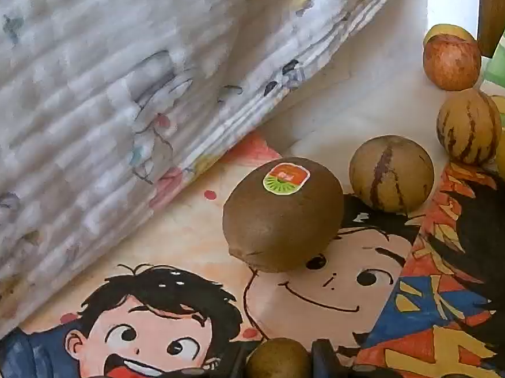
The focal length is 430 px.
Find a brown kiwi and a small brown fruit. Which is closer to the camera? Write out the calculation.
Brown kiwi: pixel (281, 214), depth: about 18.8 cm
Small brown fruit: pixel (390, 170), depth: about 22.5 cm
Comparison: 18.8 < 22.5
Closer to the camera: brown kiwi
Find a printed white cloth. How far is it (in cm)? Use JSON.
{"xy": [45, 38], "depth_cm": 11.6}
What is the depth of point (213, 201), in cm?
24.6
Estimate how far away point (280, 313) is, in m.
0.195
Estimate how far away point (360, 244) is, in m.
0.227
